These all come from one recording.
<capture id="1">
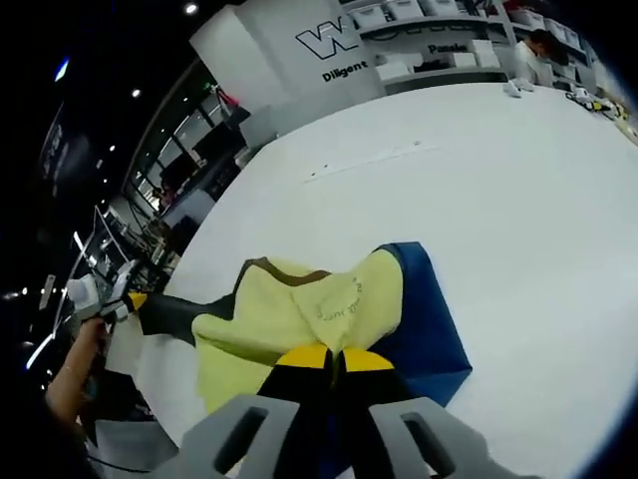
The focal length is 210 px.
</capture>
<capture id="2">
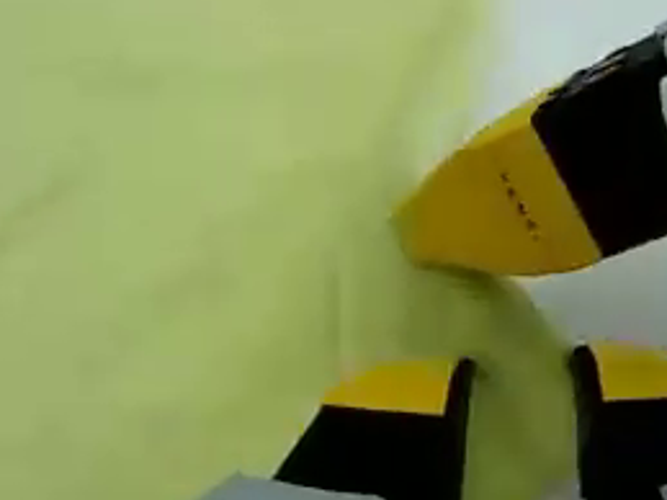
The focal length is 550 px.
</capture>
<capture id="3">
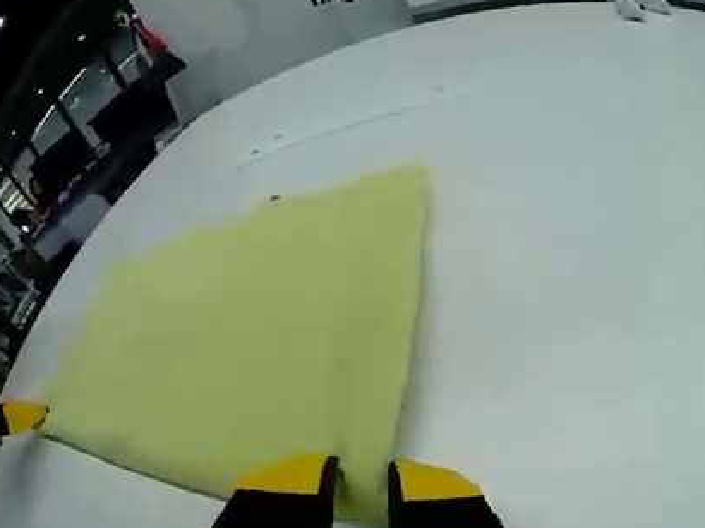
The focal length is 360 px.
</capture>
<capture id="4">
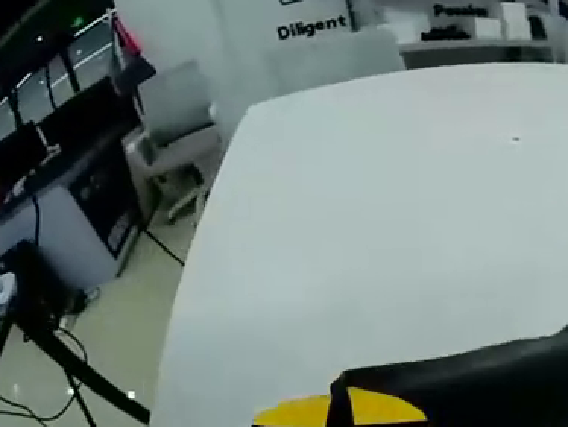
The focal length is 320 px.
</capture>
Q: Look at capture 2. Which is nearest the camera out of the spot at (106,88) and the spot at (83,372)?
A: spot at (83,372)
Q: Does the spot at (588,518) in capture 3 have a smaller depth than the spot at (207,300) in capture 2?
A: yes
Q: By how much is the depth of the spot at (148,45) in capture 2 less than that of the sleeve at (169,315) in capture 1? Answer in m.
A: 0.089
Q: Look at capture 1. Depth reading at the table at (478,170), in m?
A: 0.235
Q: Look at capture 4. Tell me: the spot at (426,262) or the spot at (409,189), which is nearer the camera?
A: spot at (426,262)
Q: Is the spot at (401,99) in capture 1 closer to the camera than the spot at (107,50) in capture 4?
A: yes
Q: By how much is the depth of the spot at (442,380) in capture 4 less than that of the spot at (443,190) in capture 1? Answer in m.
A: 0.141
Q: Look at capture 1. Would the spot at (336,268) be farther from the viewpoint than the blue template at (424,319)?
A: yes
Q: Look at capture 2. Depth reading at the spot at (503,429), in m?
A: 0.152
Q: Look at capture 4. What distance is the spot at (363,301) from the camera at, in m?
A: 0.247
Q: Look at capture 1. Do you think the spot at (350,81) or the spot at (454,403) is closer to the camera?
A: spot at (454,403)
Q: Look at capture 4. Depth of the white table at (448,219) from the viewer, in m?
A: 0.294
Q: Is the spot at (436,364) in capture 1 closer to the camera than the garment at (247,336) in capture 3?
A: yes
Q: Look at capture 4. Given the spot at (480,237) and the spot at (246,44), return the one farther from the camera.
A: spot at (246,44)
